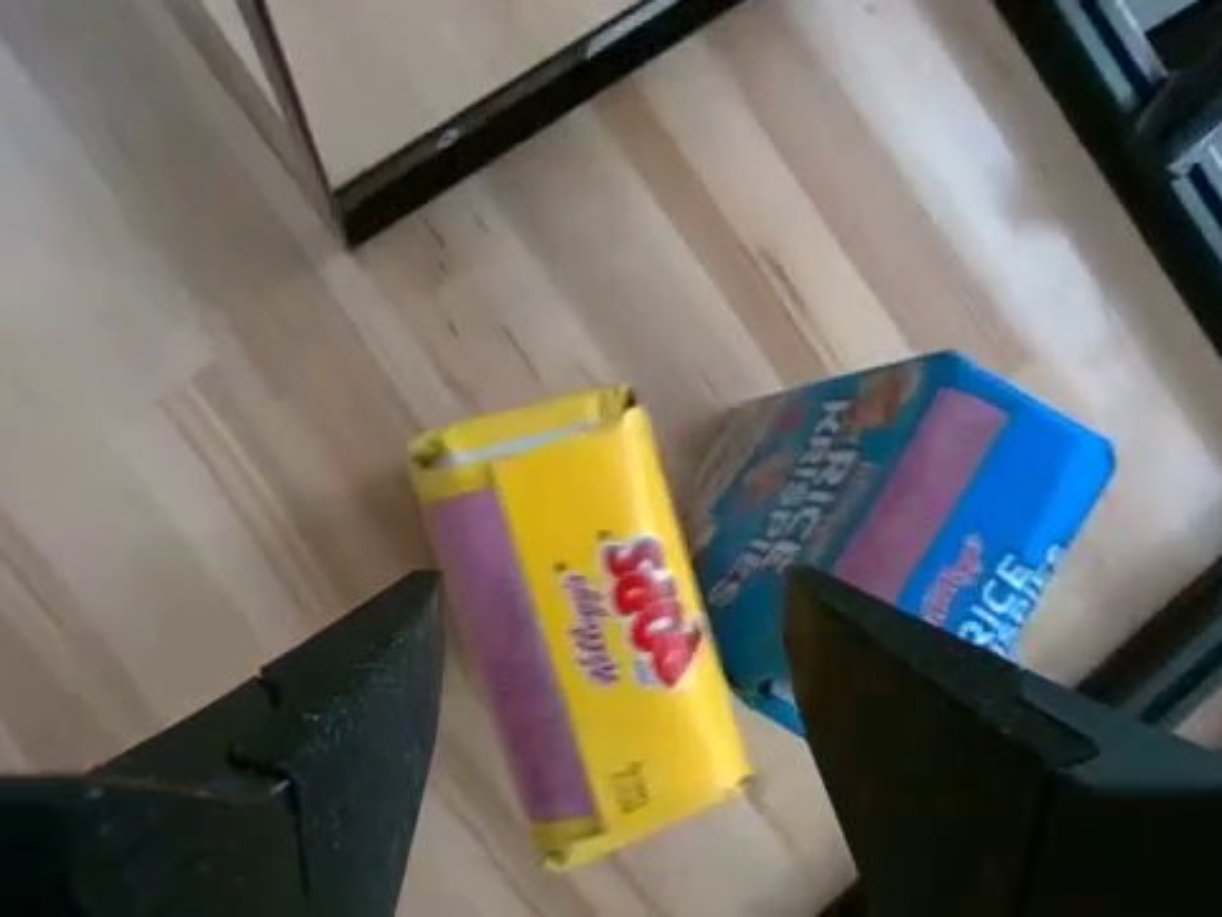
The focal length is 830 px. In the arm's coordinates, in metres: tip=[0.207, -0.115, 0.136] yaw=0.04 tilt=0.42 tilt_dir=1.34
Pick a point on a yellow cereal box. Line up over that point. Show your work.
Yellow cereal box: pixel (581, 648)
Where the gripper would land: (583, 576)
Offset right in the image ≈ 0.000 m
Offset up in the image ≈ -0.012 m
Image right, in the arm's axes = (cos(yaw), sin(yaw)) = (cos(0.04), sin(0.04)) = (0.999, 0.040)
Image up, in the arm's axes = (-sin(yaw), cos(yaw)) = (-0.040, 0.999)
Move = offset right × image right + offset up × image up = 0.000 × (0.999, 0.040) + (-0.012) × (-0.040, 0.999) = (0.000, -0.012) m
New position = tip + move = (0.207, -0.115) + (0.000, -0.012) = (0.207, -0.127) m
Length of the move = √(0.000² + (-0.012)²) = 0.012 m
Lined up before the move (within 0.02 m)? 0.012 < 0.02, so yes
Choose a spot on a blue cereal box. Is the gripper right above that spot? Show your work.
Blue cereal box: pixel (912, 520)
Where the gripper would land: (583, 576)
Offset right in the image ≈ 0.054 m
Offset up in the image ≈ 0.010 m
Image right, in the arm's axes = (cos(yaw), sin(yaw)) = (cos(0.04), sin(0.04)) = (0.999, 0.040)
Image up, in the arm's axes = (-sin(yaw), cos(yaw)) = (-0.040, 0.999)
Move = offset right × image right + offset up × image up = 0.054 × (0.999, 0.040) + 0.010 × (-0.040, 0.999) = (0.054, 0.012) m
New position = tip + move = (0.207, -0.115) + (0.054, 0.012) = (0.261, -0.103) m
Length of the move = √(0.054² + 0.012²) = 0.055 m
Lined up (within 0.02 m)? 0.055 ≥ 0.02, so no
